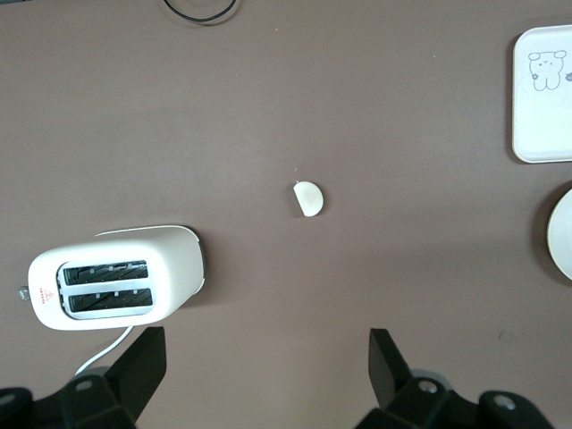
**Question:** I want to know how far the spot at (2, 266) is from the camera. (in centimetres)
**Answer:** 67.5 centimetres.

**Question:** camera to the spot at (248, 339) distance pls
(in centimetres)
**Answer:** I'd estimate 65.9 centimetres.

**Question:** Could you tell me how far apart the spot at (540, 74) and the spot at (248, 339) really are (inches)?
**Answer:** Somewhere around 27.2 inches.

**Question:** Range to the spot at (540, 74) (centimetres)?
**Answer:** About 57.7 centimetres from the camera.

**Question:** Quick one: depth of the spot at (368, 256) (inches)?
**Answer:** Approximately 24.8 inches.

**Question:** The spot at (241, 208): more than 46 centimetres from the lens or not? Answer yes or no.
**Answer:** yes

